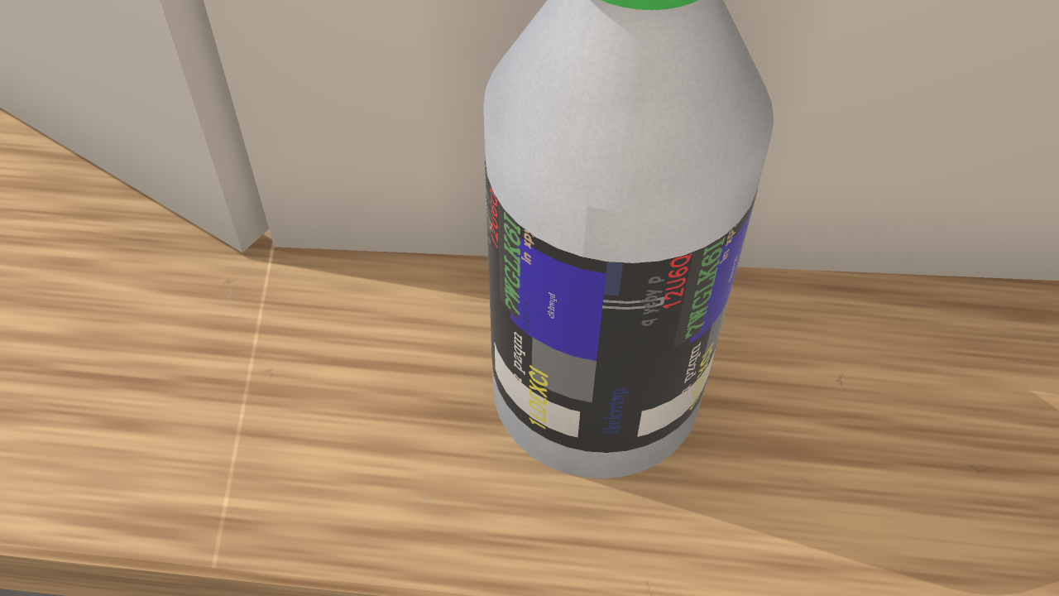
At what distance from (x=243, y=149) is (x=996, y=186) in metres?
0.222

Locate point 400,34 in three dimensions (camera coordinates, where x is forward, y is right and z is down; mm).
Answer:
(269, -34, -68)

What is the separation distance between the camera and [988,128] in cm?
28.5

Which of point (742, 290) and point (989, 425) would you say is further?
point (742, 290)

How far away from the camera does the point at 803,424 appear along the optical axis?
0.301 meters

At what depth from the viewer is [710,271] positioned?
22.7cm

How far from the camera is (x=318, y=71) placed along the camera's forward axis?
28.0 cm

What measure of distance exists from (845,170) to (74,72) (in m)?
0.233

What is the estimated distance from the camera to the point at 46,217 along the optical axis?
0.347 meters

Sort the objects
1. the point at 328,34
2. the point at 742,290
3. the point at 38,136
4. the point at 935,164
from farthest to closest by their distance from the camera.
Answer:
the point at 38,136 → the point at 742,290 → the point at 935,164 → the point at 328,34

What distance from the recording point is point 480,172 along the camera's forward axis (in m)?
0.308

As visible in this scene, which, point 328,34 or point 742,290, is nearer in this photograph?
point 328,34

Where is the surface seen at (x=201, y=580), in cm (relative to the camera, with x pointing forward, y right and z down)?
(27.6, -8.7, 7.5)

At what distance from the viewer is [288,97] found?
288 millimetres

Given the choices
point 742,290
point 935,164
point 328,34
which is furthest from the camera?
point 742,290

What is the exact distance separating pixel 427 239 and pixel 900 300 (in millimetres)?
152

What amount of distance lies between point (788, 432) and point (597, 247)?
11.7 cm

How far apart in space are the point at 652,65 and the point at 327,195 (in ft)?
0.506

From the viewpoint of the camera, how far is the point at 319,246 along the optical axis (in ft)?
1.111

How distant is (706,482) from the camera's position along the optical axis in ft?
0.950

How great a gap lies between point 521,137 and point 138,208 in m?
0.194

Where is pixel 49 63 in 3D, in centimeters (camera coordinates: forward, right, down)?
(32.3, -15.0, -7.3)

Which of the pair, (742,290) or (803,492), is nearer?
(803,492)
